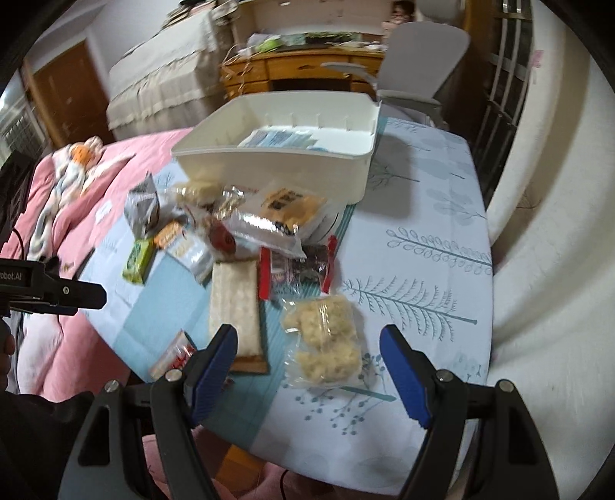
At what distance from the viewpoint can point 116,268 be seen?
0.977 ft

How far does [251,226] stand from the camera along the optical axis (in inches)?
9.22

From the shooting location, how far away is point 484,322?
209 millimetres

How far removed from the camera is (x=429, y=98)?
0.53 metres

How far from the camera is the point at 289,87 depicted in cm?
125.8

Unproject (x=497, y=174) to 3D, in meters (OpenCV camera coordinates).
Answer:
(0.581, -0.278, 0.512)

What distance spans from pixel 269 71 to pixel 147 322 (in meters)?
1.43

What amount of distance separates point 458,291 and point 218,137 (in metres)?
0.48

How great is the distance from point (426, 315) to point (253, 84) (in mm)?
1535

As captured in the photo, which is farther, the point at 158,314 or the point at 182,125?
the point at 182,125

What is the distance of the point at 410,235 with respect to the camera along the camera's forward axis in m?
0.28

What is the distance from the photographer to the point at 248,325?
220 millimetres

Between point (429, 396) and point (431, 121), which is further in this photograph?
point (431, 121)

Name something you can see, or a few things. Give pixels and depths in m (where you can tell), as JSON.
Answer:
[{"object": "pale blue leaf-print cloth", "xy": [423, 239], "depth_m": 0.274}, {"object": "grey chair", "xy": [423, 62]}]

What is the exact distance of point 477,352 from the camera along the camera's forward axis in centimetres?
19.3

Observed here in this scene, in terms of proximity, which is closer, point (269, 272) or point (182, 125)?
point (269, 272)

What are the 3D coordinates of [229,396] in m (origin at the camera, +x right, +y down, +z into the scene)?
(-0.078, 0.128, 0.195)

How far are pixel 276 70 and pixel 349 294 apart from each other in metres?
1.40
